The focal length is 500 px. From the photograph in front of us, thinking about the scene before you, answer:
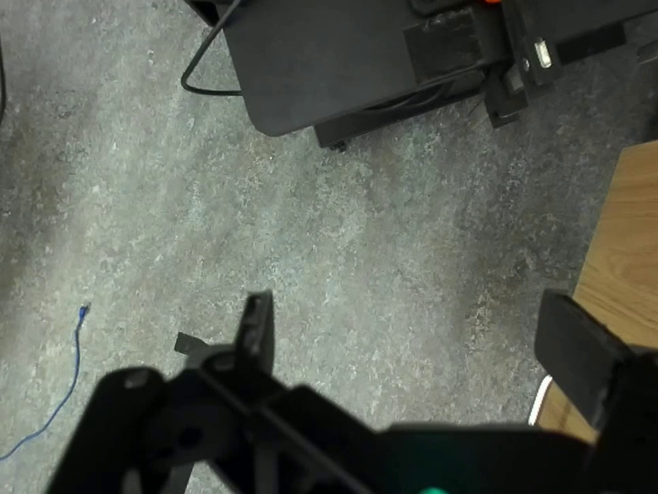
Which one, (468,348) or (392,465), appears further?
(468,348)

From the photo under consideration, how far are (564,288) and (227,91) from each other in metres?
0.85

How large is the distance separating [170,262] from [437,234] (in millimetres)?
631

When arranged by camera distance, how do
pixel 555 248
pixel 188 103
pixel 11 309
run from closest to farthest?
1. pixel 555 248
2. pixel 188 103
3. pixel 11 309

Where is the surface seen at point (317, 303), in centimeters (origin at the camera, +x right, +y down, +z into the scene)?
(-2.7, 13.1, 116.3)

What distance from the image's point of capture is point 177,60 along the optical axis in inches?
45.73

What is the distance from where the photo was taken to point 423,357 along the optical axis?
3.743ft

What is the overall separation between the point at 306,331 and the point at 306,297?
0.08 m

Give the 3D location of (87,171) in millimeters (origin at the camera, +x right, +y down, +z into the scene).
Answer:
(-593, -186, 1210)

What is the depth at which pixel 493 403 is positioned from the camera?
1.13 metres

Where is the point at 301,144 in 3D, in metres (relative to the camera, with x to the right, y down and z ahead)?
(-0.064, -0.233, 1.142)

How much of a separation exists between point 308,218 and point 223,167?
234 mm

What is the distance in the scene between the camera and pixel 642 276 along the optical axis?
0.33 m

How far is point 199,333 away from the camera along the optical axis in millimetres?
1206

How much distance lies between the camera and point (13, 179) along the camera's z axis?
4.054 feet

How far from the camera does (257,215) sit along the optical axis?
1.17 m

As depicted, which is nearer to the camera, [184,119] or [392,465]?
[392,465]

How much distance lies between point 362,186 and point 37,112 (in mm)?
822

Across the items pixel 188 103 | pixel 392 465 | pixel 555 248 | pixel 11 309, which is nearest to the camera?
pixel 392 465

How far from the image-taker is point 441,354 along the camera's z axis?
1.14 meters

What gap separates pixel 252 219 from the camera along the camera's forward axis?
1.17 m

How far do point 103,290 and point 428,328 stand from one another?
0.79 metres
